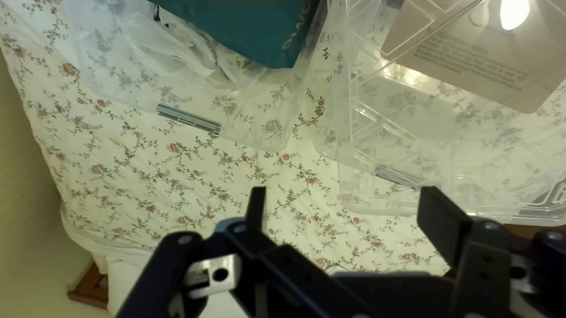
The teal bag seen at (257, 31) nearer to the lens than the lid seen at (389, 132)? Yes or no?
yes
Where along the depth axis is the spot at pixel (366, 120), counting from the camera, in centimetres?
82.0 cm
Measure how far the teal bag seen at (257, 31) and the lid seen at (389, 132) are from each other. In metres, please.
0.471 m
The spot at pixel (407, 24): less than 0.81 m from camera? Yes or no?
yes
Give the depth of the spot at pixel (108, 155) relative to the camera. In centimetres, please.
103.3 cm
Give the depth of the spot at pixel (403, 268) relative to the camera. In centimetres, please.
120.2 cm
